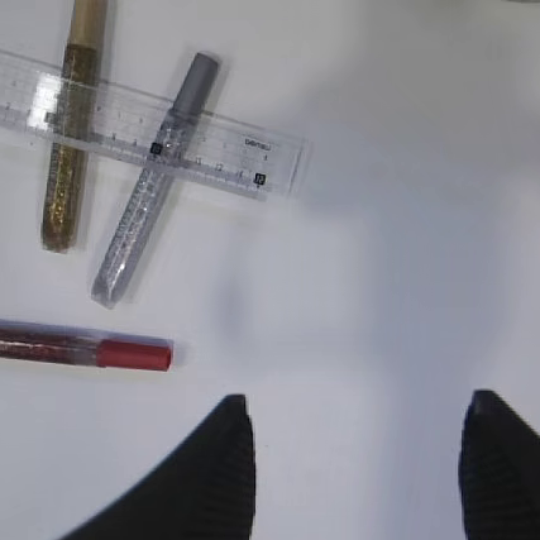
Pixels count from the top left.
Q: End effector frame, image vertical: up or down toward the gold glitter glue tube seen at (82, 53)?
A: up
Q: Which way should I jog the tool to line it up with the ruler seen at (3, 89), left or right?
A: left
Q: How far sideways must you move the gripper to be aligned with the silver glitter glue tube seen at (177, 129)?
A: left by 3.3 inches
Q: How far does the gold glitter glue tube seen at (82, 53) sit to either side of the jaws?
A: left by 4.9 inches
Q: What's the range from the camera to the gold glitter glue tube seen at (82, 53)?
A: 11.7 inches
